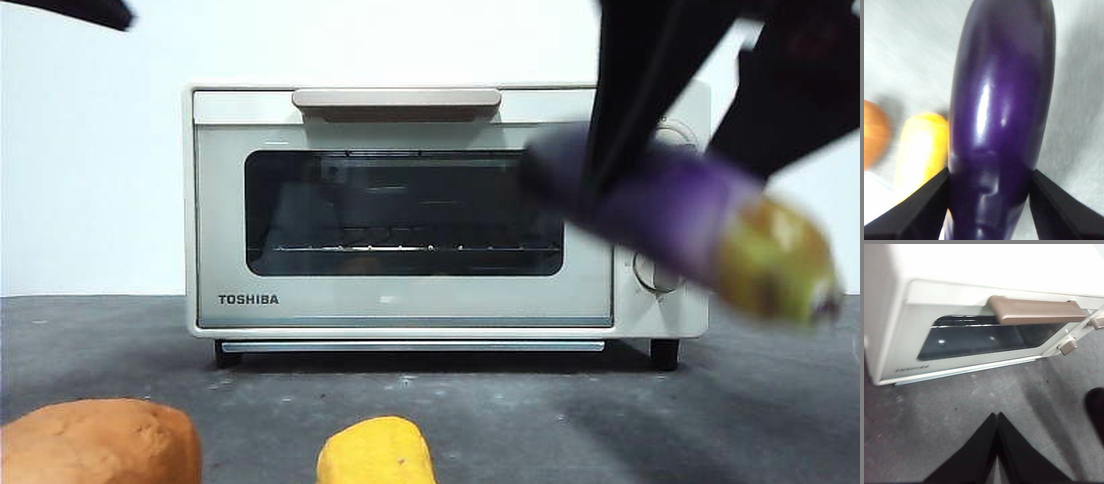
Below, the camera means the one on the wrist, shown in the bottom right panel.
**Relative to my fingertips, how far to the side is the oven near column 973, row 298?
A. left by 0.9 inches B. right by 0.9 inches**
A

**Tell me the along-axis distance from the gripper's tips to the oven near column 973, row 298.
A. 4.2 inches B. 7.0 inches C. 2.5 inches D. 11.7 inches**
A

